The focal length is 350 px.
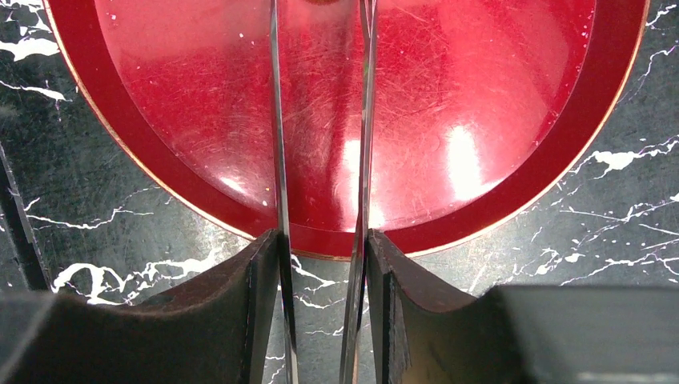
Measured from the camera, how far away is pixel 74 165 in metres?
0.184

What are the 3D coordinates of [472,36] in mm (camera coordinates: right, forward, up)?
(76, 198, 92)

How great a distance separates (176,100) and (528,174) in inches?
7.86

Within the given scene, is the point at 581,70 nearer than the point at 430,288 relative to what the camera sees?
No

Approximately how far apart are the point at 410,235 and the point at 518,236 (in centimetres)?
7.5

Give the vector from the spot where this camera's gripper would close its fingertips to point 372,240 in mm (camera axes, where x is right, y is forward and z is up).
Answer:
(19, -25, 2)

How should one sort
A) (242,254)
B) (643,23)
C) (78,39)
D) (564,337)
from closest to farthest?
(564,337) → (242,254) → (78,39) → (643,23)

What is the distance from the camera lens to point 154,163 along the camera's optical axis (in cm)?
16.9

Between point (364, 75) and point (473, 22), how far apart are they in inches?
2.79

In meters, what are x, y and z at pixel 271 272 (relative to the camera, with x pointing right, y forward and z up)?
(-0.024, 0.122, -0.027)

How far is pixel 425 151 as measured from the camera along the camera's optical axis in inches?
7.91

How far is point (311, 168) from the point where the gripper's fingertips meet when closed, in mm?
56

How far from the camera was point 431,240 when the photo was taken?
18.9 centimetres

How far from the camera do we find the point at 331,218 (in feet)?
0.649

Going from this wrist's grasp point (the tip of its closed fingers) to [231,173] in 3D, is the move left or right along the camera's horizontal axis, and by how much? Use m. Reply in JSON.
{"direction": "left", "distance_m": 0.051}

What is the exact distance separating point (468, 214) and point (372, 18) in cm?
12.2

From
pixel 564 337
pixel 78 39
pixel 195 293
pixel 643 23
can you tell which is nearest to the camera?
pixel 564 337

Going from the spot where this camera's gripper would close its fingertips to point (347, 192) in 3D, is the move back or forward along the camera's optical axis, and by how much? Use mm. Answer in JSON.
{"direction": "forward", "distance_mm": 48}

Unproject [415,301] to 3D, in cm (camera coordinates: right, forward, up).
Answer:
(1.5, 6.9, -2.1)

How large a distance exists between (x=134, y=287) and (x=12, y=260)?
0.065 meters

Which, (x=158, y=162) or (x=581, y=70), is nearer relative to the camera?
(x=158, y=162)

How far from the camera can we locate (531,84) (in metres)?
0.204

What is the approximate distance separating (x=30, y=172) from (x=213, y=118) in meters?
0.100

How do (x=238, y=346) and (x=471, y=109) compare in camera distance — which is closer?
(x=238, y=346)

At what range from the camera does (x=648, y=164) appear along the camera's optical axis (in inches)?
8.74

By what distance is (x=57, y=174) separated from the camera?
183 mm

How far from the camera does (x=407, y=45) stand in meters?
0.194
